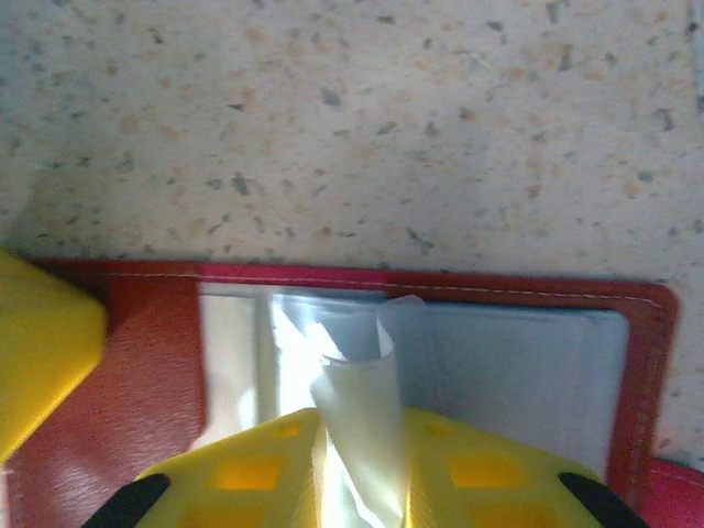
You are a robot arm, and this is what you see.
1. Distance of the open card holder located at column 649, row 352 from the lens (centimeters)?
9.1 cm
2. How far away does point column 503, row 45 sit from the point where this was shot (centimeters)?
8.1 cm
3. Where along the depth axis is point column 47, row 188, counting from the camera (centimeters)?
10.0 cm
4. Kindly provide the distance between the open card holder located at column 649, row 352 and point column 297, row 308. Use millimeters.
77 mm
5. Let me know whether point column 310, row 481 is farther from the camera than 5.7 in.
no
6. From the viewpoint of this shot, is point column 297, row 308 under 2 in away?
no
